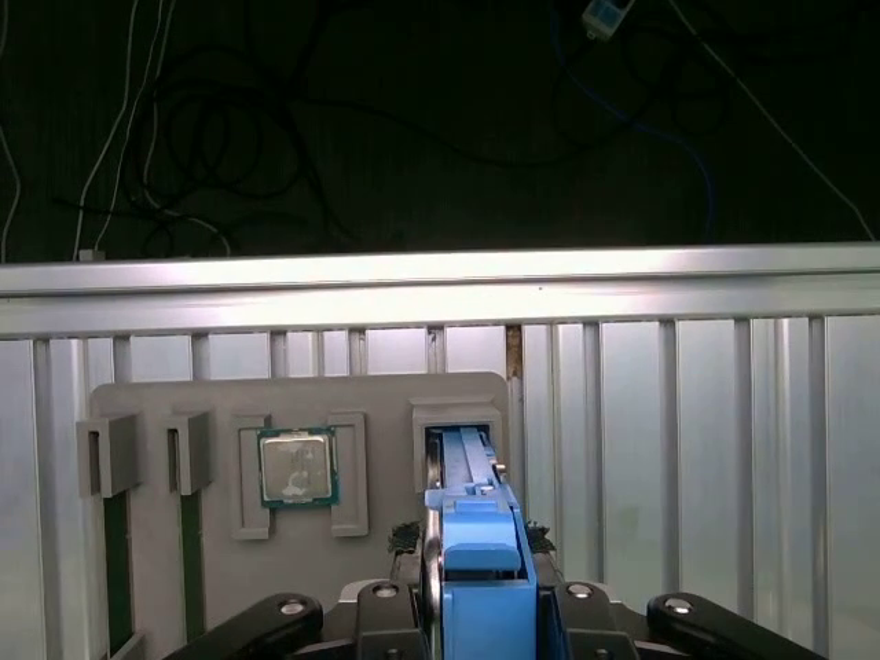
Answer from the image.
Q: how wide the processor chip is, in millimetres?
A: around 36mm
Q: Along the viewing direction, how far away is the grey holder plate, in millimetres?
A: around 268mm
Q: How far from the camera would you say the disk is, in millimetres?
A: around 124mm
